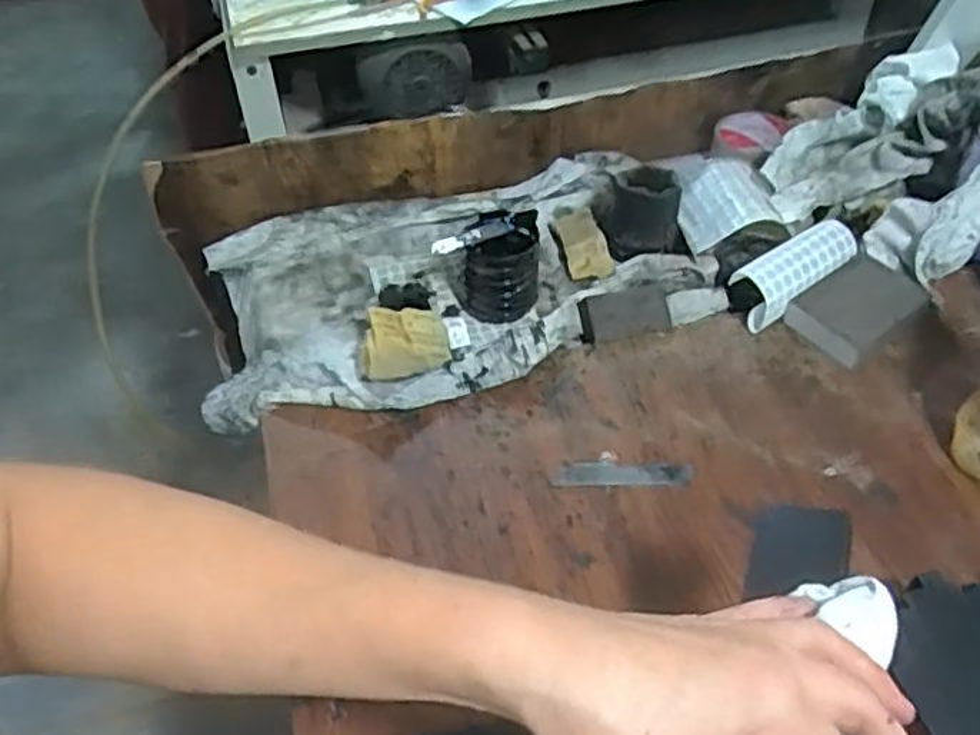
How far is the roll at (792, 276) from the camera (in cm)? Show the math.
Endpoints: (732, 294), (844, 225)
True span ≈ 10.9 cm
Apparent span = √((844 − 732)² + (294 − 225)²) = 132 px
Focal length ≈ 850 px
Depth = focal length × true span / apparent span = 850 × 10.9 / 132 = 70.2 cm
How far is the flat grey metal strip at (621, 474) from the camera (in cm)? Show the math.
Endpoints: (554, 473), (691, 473)
True span ≈ 9.8 cm
Apparent span = 691 − 554 = 137 px
Depth = focal length × true span / apparent span = 850 × 9.8 / 137 = 60.8 cm
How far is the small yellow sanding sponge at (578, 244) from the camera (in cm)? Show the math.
Endpoints: (569, 210), (597, 278)
True span ≈ 6.6 cm
Apparent span = √((597 − 569)² + (278 − 210)²) = 74 px
Depth = focal length × true span / apparent span = 850 × 6.6 / 74 = 75.8 cm
